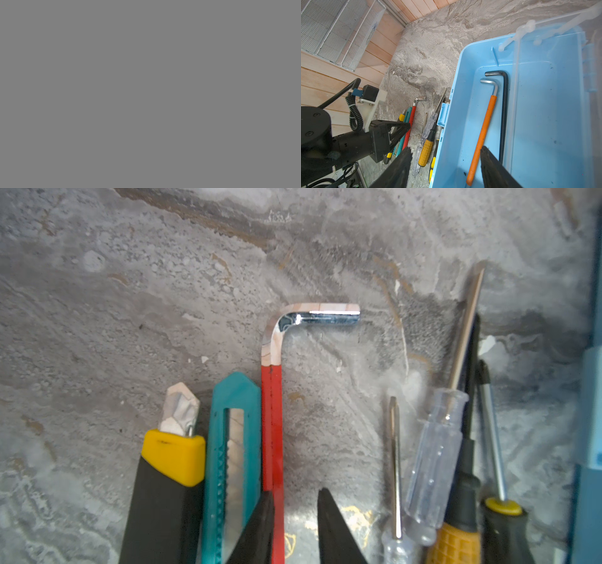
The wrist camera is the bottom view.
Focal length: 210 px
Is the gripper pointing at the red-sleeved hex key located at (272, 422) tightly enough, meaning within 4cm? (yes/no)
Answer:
yes
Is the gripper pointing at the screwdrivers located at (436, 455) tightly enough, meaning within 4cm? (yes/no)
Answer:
no
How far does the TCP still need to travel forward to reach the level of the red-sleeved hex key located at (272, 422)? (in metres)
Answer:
0.024
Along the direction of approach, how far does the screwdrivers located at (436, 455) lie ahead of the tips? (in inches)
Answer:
0.8
